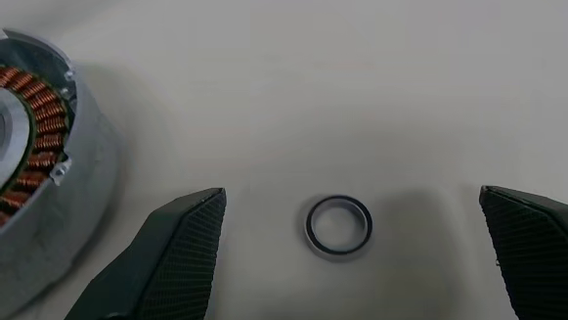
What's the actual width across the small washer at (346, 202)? Best guess: 0.018m.
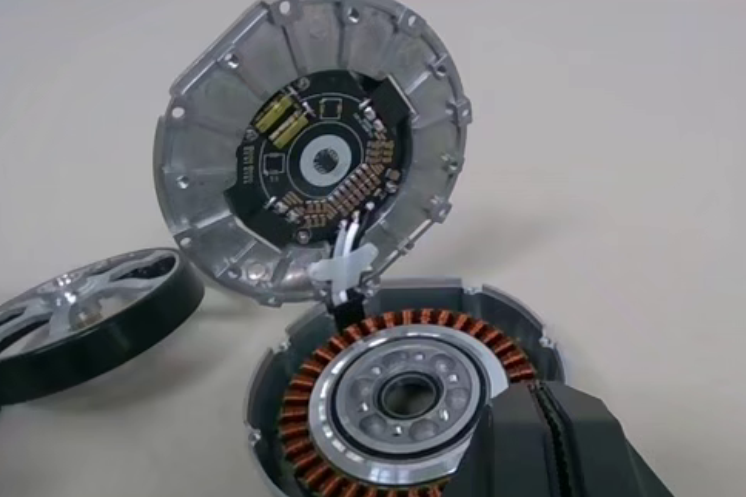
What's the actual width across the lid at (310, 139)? Best guess: 0.090m.
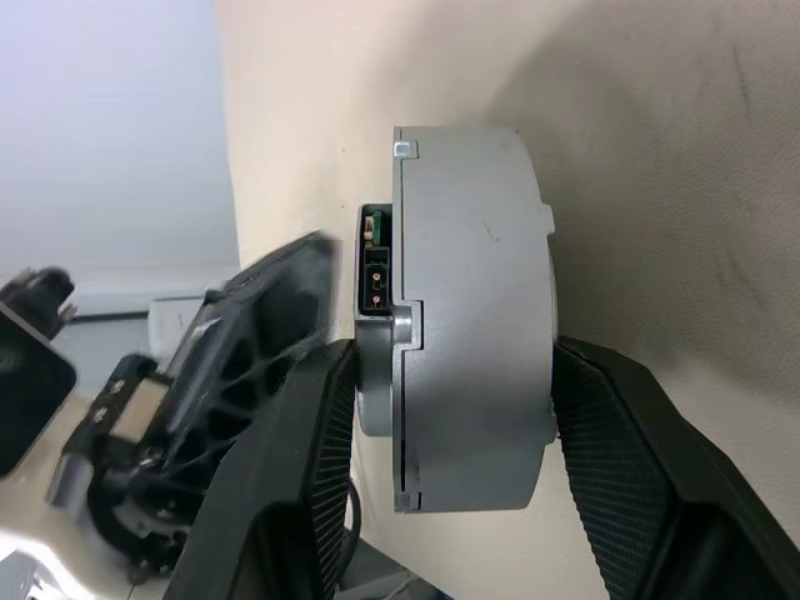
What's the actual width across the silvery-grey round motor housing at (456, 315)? Best guess: 0.037m.
